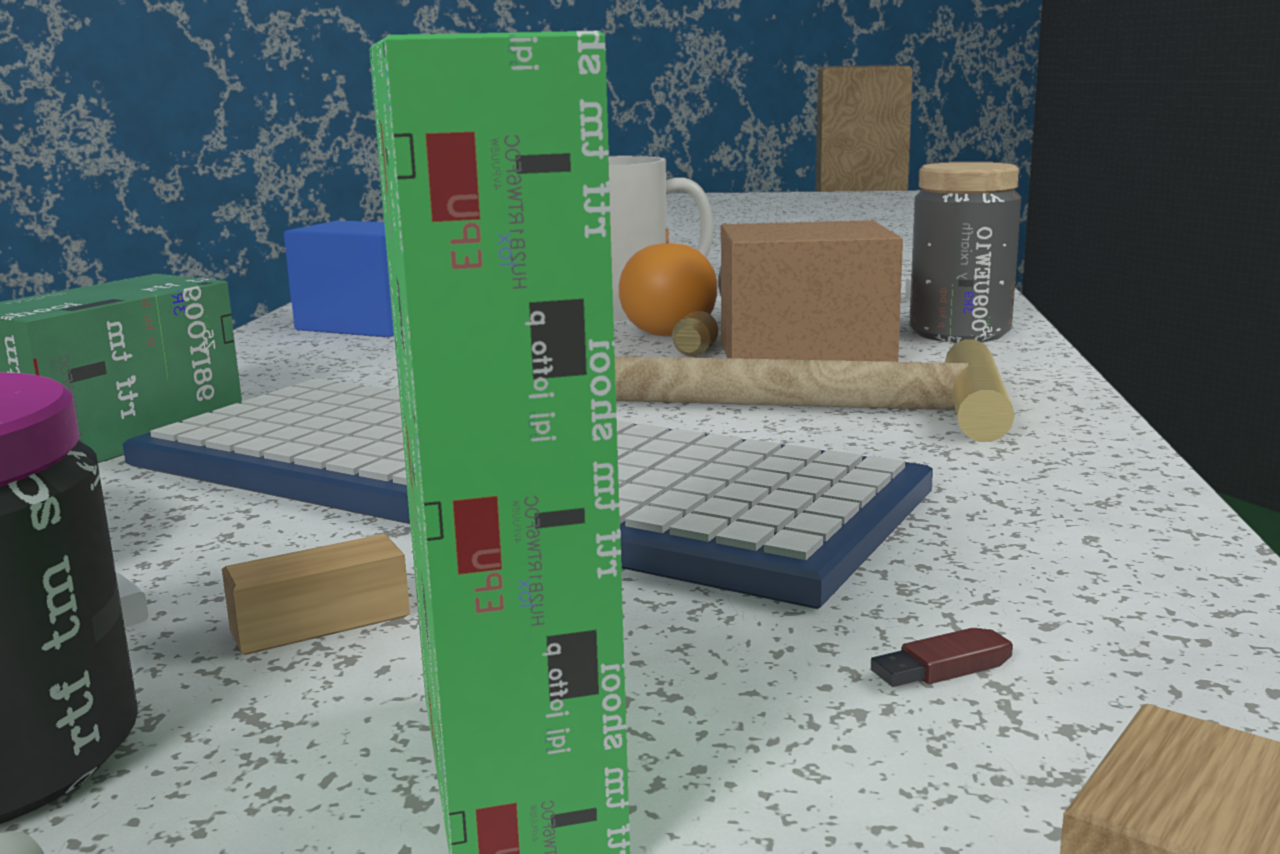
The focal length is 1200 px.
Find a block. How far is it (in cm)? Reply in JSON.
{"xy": [340, 278], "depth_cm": 84.9}
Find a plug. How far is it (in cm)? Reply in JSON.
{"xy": [695, 333], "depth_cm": 75.8}
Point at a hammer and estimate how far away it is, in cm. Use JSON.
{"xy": [831, 384], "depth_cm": 63.5}
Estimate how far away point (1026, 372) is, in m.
0.71
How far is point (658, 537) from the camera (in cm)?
44.1
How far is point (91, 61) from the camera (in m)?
2.34
